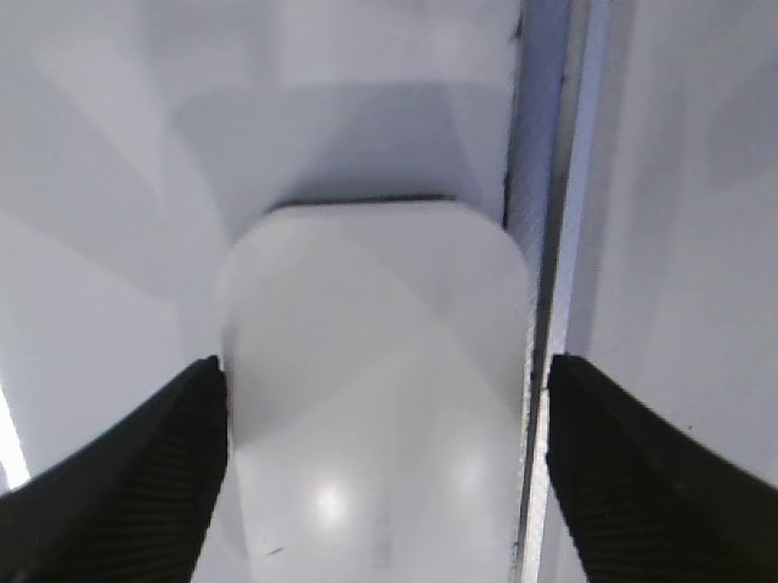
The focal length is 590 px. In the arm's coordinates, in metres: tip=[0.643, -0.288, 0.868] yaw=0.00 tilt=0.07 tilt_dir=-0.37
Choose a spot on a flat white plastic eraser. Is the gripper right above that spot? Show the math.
Flat white plastic eraser: at (377, 390)
Where the gripper would land: (384, 378)
Error right in the picture ~ -0.002 m
Error up in the picture ~ -0.003 m
Picture right, in the arm's axes = (cos(yaw), sin(yaw)) = (cos(0.00), sin(0.00)) = (1.000, 0.000)
Picture up, in the arm's axes = (-sin(yaw), cos(yaw)) = (0.000, 1.000)
Move = error right * picture right + error up * picture up = -0.002 * (1.000, 0.000) + (-0.003) * (0.000, 1.000) = (-0.002, -0.003) m
Target = tip + move = (0.643, -0.288) + (-0.002, -0.003) = (0.641, -0.291) m
Length of the move = sqrt((-0.002)**2 + (-0.003)**2) = 0.004 m
Lined up (within 0.02 m)? 0.004 < 0.02, so yes
